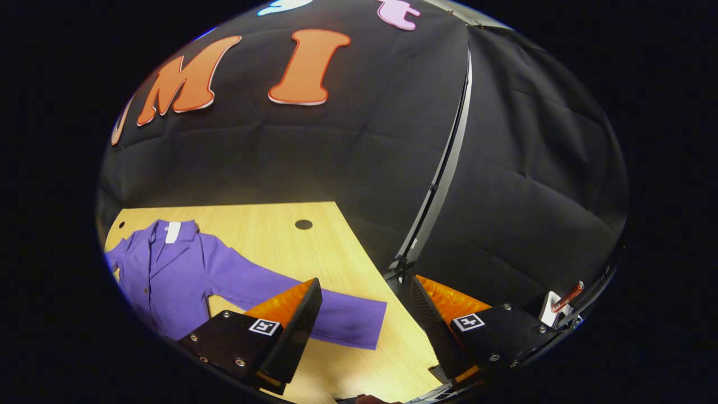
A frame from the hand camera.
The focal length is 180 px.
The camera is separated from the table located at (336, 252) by 45 centimeters.
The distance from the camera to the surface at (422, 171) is 66 centimeters.
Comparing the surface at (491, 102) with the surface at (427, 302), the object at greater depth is the surface at (491, 102).
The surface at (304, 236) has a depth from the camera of 48 centimeters.
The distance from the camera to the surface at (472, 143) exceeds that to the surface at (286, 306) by 40 centimeters.
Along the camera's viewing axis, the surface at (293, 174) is 54 centimeters out.
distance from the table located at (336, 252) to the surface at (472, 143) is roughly 58 centimeters
